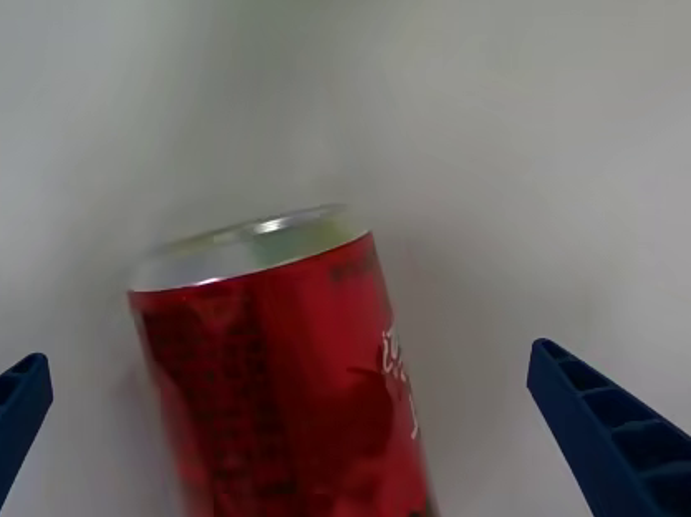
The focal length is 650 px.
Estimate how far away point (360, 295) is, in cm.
12.4
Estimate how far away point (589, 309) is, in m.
0.184
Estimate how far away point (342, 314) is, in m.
0.120
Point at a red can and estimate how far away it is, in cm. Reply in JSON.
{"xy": [304, 458], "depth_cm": 11.6}
